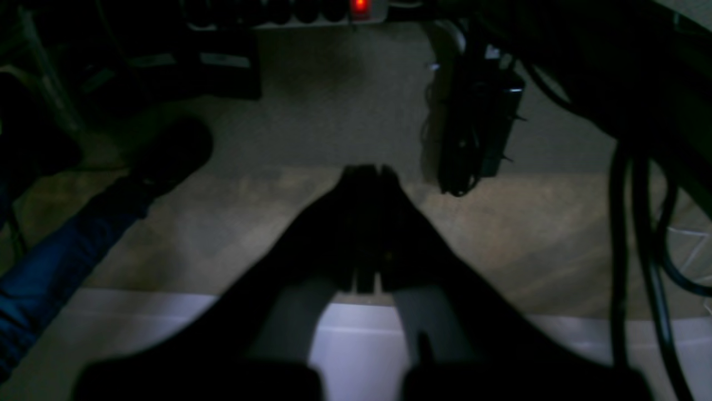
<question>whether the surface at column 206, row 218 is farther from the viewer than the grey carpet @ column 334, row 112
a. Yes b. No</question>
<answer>a</answer>
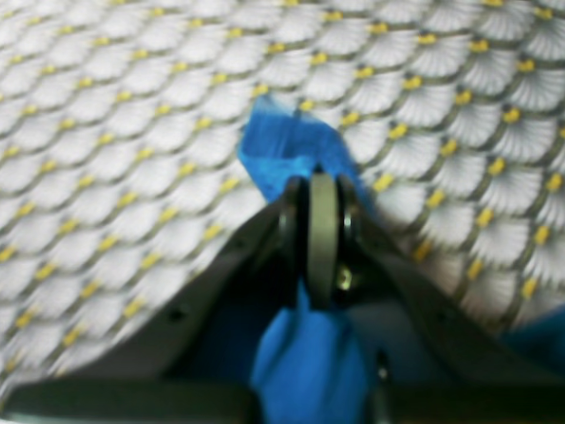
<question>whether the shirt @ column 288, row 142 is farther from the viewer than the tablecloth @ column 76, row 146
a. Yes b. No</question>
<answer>b</answer>
